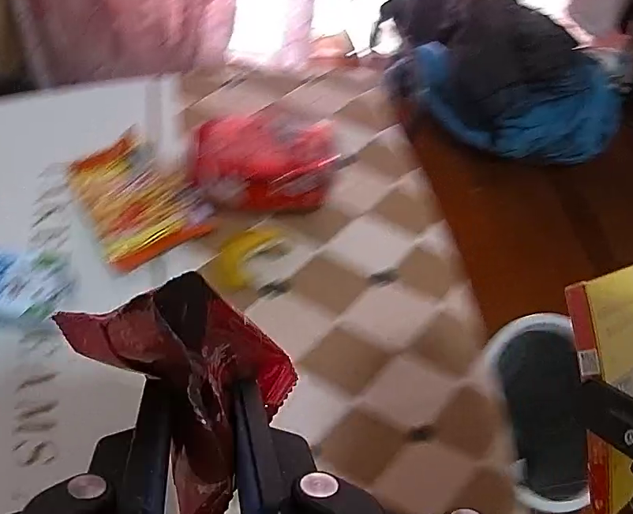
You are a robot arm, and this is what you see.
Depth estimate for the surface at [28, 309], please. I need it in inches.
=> I'd estimate 10.7 in.
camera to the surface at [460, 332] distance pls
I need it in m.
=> Its depth is about 0.358 m.
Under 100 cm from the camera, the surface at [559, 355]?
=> Yes
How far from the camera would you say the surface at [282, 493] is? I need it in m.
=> Roughly 0.074 m from the viewpoint.
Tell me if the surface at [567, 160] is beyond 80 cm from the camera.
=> Yes
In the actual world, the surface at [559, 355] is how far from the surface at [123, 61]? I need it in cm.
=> They're about 100.4 cm apart.
